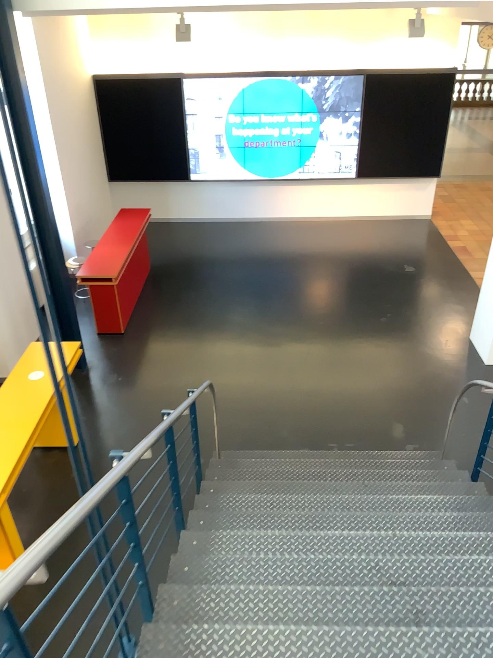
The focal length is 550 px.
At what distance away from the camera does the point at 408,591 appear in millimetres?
2545

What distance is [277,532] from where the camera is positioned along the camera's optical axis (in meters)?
3.25

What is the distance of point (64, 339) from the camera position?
161 centimetres

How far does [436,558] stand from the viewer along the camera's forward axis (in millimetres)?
2887

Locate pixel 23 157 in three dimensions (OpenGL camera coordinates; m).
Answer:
(-0.56, 0.42, -1.39)

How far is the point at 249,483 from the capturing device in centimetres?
419

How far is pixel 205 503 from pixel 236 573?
1038 mm

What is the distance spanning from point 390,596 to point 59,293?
2018 mm

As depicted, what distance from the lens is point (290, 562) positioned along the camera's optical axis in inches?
112

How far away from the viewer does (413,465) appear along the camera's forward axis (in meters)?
4.62

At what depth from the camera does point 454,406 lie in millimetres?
4664

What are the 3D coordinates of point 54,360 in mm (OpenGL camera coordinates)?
(-571, -113, -1631)

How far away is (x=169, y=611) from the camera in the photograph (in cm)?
233

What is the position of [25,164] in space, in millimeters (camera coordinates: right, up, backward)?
(-564, 404, -1405)
